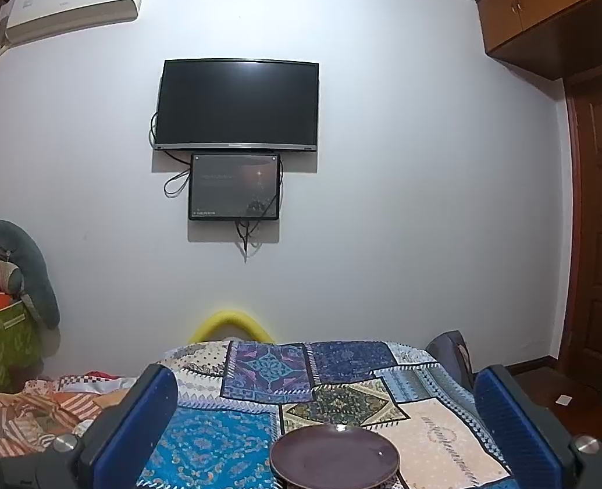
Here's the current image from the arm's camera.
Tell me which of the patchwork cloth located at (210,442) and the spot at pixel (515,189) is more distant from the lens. spot at pixel (515,189)
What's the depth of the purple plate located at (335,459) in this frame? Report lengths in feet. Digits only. 1.6
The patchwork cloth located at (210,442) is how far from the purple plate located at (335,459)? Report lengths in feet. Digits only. 0.7
